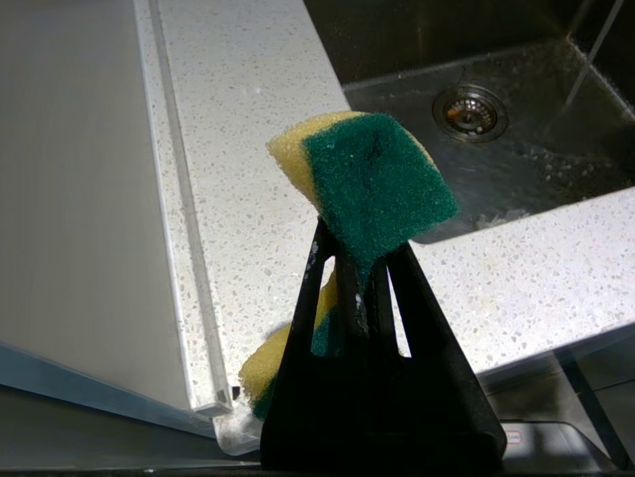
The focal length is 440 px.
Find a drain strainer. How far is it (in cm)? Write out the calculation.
Location: (468, 111)
Endpoints: (433, 113), (506, 113)
Span in the image = 506 − 433 = 73 px
Real span ≈ 11.4 cm
Depth = focal length × real span / span in the image = 440 × 11.4 / 73 = 68.7 cm
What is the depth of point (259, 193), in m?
0.35
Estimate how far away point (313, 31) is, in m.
0.44
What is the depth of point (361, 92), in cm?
69.9
